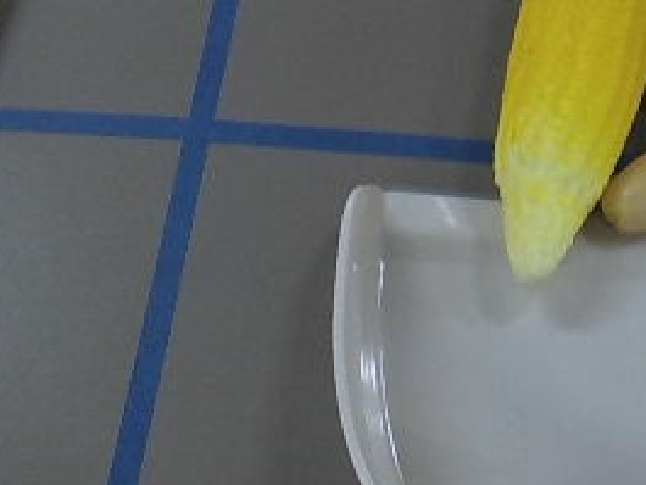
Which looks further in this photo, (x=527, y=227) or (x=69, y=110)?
(x=69, y=110)

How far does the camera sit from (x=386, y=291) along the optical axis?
1.272 ft

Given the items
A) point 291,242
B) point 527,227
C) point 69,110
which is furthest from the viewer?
point 69,110

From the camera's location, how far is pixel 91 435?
0.376 m

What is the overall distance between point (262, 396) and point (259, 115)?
4.35 inches

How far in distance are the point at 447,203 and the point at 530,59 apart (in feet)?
0.183

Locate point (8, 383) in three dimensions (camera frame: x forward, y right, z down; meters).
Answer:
(0.387, -0.108, 0.049)

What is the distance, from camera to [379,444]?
359mm

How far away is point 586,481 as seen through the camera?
0.353 meters

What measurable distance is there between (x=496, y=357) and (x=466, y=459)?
36 mm

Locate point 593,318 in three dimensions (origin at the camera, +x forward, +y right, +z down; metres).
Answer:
(0.376, 0.089, 0.025)

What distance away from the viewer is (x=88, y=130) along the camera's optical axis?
431mm

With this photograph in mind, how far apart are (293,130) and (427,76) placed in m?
0.054

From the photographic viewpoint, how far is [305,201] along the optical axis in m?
0.409

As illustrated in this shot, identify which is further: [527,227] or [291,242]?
[291,242]

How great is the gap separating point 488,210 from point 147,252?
4.78 inches

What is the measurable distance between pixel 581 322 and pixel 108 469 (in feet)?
0.537

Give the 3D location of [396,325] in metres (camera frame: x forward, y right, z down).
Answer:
(0.381, 0.025, 0.028)

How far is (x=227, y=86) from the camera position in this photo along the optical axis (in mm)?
434

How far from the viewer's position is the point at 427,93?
0.424 meters

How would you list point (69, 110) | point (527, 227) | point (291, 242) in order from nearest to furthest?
point (527, 227)
point (291, 242)
point (69, 110)

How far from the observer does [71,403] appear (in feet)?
1.251
